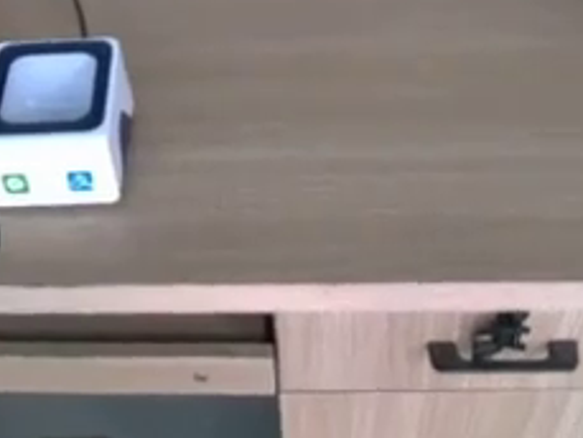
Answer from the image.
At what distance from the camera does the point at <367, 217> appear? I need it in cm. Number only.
58.0

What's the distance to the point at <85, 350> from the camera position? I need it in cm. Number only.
62.0

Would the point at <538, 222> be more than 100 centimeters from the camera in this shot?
No.

